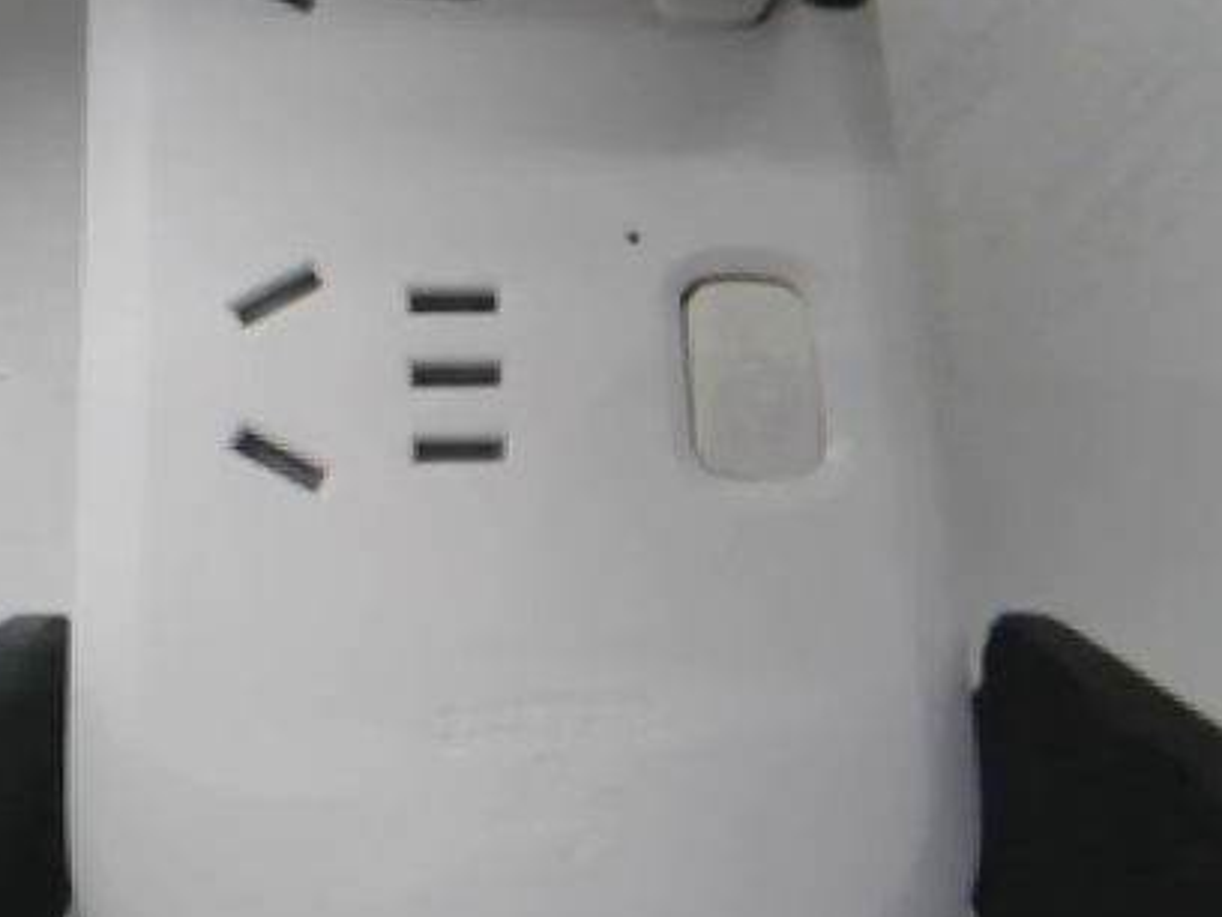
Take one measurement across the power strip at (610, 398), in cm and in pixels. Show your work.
Real span ≈ 7.1 cm
Edge pixels: (85, 398), (926, 398)
Apparent span = 926 - 85 = 841 px
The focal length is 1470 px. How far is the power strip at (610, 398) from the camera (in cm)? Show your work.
Depth = focal length * real span / apparent span = 1470 * 7.1 / 841 = 12.4 cm
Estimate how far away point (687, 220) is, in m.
0.128
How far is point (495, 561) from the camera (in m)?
0.116
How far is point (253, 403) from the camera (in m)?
0.118
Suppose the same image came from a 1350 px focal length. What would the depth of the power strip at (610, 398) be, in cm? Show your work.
Depth = focal length * real span / apparent span = 1350 * 7.1 / 841 = 11.4 cm
